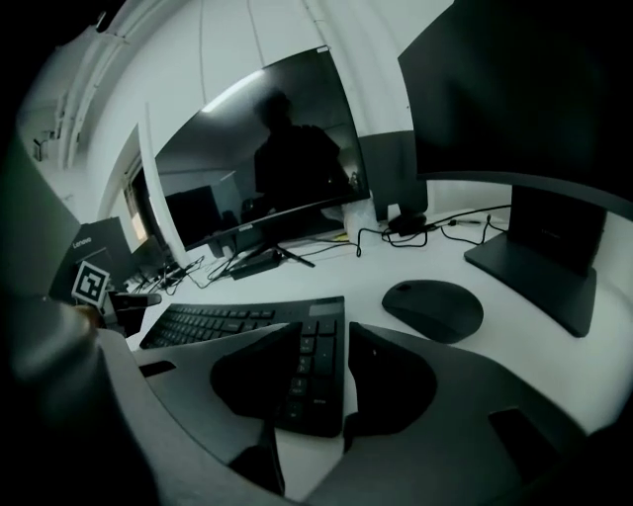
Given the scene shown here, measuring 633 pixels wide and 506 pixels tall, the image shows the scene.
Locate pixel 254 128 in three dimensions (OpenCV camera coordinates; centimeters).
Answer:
(-14.9, -26.9, 25.7)

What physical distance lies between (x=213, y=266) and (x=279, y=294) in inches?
17.63

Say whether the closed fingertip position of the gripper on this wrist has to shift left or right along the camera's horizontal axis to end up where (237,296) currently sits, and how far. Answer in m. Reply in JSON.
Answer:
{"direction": "left", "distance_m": 0.171}

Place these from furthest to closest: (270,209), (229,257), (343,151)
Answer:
1. (229,257)
2. (270,209)
3. (343,151)

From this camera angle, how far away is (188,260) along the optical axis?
0.70 meters

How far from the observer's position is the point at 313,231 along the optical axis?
1.519ft

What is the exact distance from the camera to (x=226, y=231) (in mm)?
376

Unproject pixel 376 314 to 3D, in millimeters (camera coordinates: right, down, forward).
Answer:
(65, 77, 168)

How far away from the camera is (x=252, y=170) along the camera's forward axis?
0.982 feet

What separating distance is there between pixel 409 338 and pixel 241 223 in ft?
1.34

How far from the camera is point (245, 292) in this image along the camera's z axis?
0.29 metres

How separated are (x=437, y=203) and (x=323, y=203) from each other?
0.39 m

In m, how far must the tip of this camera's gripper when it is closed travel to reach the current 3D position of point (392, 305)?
0.10

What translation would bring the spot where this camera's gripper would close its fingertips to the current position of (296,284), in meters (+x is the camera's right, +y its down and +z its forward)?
(-0.043, 0.008, 0.168)

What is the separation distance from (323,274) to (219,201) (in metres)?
0.34

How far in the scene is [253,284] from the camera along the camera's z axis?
316 millimetres

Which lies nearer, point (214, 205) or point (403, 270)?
point (403, 270)

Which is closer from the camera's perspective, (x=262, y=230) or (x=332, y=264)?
(x=332, y=264)

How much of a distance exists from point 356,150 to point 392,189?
17.9 cm

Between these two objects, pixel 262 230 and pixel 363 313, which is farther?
pixel 262 230

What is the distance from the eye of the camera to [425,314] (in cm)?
12.0

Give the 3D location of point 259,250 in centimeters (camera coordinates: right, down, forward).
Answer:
(-19.6, -0.4, 44.5)

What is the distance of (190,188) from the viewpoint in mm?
333

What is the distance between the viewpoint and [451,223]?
30.4 cm

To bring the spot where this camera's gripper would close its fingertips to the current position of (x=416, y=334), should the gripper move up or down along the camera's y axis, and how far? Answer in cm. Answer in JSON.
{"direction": "down", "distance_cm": 3.1}

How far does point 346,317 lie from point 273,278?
19.8cm

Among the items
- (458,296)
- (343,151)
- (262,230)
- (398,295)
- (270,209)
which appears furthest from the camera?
(262,230)
